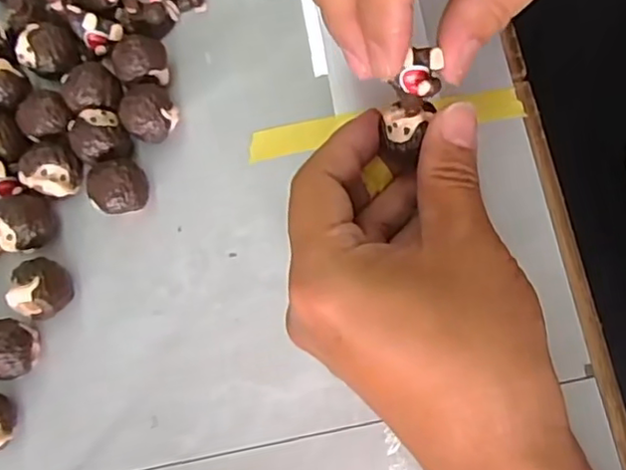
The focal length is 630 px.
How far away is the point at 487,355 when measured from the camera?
0.189 meters

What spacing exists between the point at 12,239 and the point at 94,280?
3.7 centimetres

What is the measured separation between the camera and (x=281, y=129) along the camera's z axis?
304mm

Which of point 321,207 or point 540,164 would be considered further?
point 540,164

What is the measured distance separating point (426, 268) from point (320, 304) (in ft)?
0.120

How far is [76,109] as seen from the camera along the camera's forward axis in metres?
0.302

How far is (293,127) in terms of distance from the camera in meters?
0.303

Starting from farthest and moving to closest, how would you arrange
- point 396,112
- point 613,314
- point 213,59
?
point 613,314, point 213,59, point 396,112

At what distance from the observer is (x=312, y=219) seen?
21.6 centimetres

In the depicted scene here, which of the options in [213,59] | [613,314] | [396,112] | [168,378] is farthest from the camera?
[613,314]

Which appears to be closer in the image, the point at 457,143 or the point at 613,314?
the point at 457,143

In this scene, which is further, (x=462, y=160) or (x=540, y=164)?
(x=540, y=164)

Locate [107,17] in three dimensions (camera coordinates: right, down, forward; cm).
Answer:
(-9.9, -10.6, 32.4)

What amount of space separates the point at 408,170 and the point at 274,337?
0.094 m

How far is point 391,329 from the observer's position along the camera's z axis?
0.644 feet

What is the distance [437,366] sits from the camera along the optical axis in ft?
0.631

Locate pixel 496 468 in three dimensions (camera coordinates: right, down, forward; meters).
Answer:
(0.055, 0.070, 0.184)

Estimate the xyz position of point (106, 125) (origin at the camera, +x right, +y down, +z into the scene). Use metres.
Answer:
(-0.092, -0.049, 0.299)

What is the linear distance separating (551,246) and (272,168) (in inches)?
5.24

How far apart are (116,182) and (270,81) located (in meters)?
0.086

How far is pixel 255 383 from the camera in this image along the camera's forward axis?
0.913ft

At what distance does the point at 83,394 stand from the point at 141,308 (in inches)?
1.73

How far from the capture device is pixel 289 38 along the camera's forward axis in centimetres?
31.6
